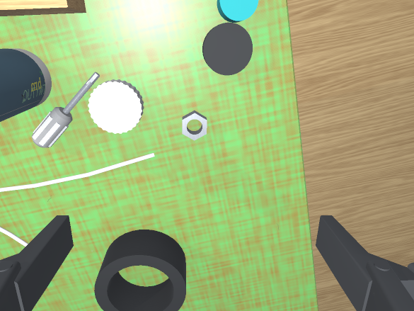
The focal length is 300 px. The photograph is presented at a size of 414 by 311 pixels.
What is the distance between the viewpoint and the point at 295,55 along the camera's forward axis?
1.099 meters

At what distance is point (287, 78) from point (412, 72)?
1104 millimetres

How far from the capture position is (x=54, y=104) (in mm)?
309

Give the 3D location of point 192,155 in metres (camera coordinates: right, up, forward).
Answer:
(-0.016, -0.001, 0.340)

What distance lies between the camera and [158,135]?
0.328 m

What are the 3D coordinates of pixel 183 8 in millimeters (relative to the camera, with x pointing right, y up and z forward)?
(-22, 139, 287)

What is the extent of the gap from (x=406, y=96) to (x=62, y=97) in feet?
4.201

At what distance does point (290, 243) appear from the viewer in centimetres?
39.1

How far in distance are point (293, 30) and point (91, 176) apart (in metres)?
0.967

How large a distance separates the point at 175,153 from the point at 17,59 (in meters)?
0.170

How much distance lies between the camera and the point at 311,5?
1046mm

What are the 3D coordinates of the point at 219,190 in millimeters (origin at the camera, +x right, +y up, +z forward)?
(15, -41, 357)

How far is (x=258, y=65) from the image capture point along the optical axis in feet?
1.019

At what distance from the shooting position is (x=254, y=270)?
40.3 centimetres

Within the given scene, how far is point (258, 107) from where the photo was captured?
32.6 cm

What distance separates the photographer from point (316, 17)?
1.060 metres

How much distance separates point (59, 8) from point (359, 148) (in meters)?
1.251

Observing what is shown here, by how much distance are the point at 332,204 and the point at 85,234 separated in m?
1.199
